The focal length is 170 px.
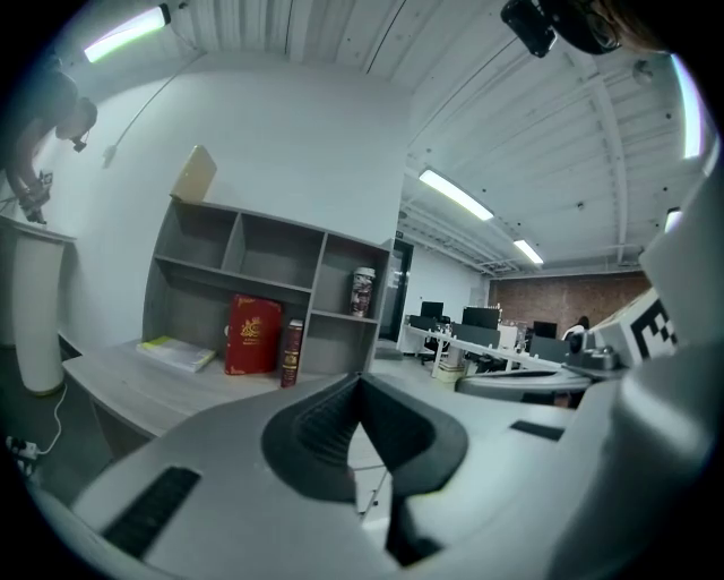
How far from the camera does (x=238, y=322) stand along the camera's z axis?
468 mm

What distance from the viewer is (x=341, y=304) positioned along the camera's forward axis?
2.298ft

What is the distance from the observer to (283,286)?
50.6cm

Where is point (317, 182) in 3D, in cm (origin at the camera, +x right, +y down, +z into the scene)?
(-19.8, -47.9, 67.7)

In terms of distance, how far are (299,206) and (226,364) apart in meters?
0.649

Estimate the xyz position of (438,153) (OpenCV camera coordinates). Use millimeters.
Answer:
(873, -1562, 1548)

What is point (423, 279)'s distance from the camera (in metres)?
3.806

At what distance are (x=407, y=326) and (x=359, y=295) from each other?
9.003 ft

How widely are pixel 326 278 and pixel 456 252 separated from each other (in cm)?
421.1

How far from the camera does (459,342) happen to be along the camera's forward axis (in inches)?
85.78

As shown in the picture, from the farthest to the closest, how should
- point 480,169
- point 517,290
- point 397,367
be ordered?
1. point 517,290
2. point 397,367
3. point 480,169

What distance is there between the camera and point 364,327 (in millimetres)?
710

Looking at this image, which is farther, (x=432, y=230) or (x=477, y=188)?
(x=432, y=230)

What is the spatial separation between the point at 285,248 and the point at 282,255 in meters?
0.030

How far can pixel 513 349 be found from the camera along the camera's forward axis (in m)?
1.613

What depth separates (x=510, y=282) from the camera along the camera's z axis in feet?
13.786

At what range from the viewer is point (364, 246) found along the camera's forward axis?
0.617 meters

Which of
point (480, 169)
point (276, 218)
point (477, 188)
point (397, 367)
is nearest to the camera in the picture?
point (276, 218)

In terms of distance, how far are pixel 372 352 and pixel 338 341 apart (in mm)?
167

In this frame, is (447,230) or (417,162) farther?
(447,230)

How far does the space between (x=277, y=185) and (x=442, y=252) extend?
155.53 inches

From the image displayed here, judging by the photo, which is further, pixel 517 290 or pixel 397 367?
pixel 517 290

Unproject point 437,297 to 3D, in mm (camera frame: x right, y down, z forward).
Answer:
(1827, 174, 3939)
